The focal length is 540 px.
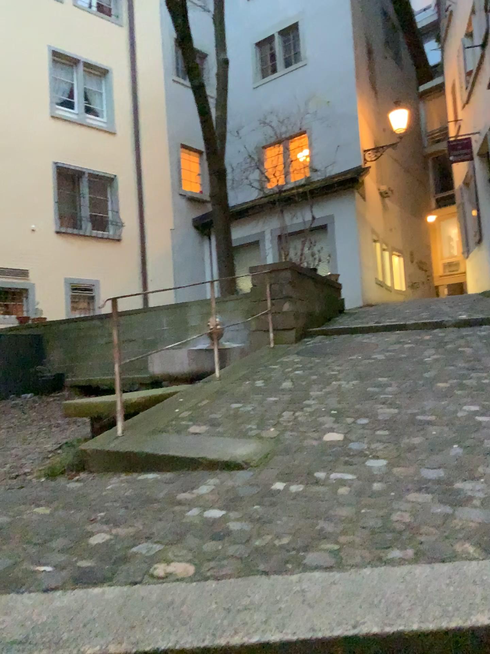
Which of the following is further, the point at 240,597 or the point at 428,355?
the point at 428,355

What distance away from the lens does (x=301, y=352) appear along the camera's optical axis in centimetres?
484

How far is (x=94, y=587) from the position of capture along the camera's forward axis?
1548mm

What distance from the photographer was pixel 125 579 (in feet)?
5.21

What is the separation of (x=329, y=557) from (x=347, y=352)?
306 centimetres

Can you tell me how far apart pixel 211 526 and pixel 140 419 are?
163 centimetres

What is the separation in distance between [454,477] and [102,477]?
161cm

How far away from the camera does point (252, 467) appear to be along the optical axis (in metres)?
2.50

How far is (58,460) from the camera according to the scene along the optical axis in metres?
3.00

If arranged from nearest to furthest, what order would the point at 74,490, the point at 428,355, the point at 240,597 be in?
the point at 240,597, the point at 74,490, the point at 428,355

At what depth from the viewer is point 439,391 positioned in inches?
130

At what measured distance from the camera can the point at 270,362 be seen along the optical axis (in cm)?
461

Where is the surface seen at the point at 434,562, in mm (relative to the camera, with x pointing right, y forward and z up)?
(558, 1589, -711)

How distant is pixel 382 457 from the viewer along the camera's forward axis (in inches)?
96.3

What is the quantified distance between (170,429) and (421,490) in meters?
1.55

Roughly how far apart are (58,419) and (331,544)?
3.50 metres

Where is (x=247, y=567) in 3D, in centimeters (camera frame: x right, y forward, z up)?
(1, 161, -74)

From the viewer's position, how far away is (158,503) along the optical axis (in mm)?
2211

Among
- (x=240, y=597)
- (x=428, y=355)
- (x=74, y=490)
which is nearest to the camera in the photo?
(x=240, y=597)

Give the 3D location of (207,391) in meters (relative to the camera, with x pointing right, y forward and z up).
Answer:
(-0.27, 3.95, -0.52)

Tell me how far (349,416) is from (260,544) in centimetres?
141
